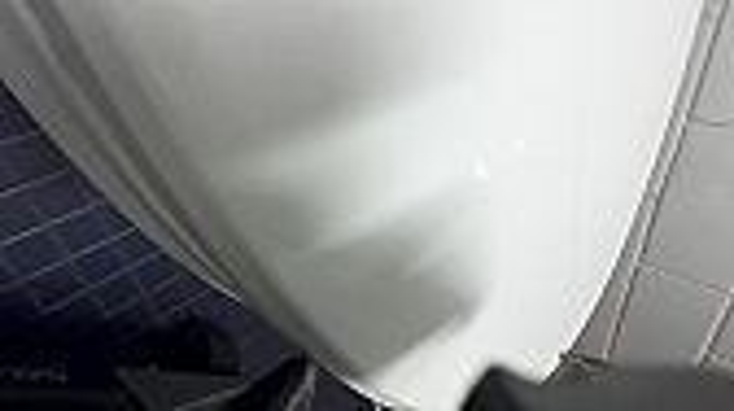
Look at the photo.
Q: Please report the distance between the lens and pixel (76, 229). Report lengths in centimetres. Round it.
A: About 50 centimetres.
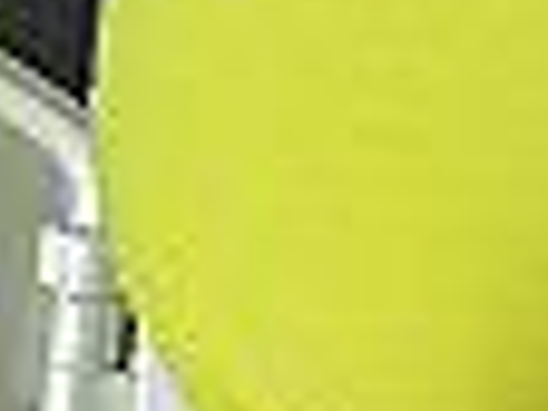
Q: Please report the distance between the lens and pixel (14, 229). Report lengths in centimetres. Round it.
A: About 27 centimetres.
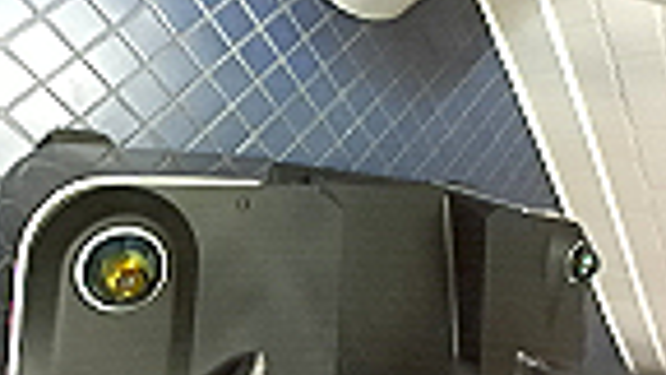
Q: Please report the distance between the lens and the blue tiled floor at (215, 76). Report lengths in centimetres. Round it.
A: About 57 centimetres.
